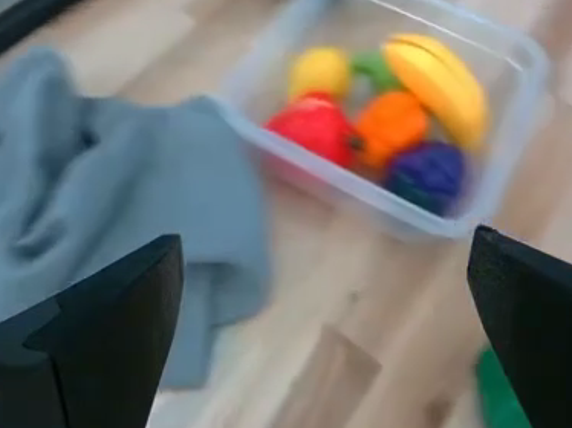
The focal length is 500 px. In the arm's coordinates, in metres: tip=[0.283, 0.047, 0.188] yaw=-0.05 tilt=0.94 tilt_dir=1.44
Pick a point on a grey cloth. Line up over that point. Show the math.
Grey cloth: at (94, 175)
Going straight down, the gripper lands at: (259, 397)
Offset right in the image ≈ -0.094 m
Offset up in the image ≈ 0.097 m
Image right, in the arm's axes = (cos(yaw), sin(yaw)) = (cos(-0.05), sin(-0.05)) = (0.999, -0.050)
Image up, in the arm's axes = (-sin(yaw), cos(yaw)) = (0.050, 0.999)
Move = offset right · image right + offset up · image up = -0.094 · (0.999, -0.050) + 0.097 · (0.050, 0.999) = (-0.089, 0.102) m
Goal = tip + move = (0.283, 0.047) + (-0.089, 0.102) = (0.194, 0.149) m
Length of the move = √((-0.089)² + 0.102²) = 0.135 m
Already lined up (within 0.02 m)? 0.135 ≥ 0.02, so no
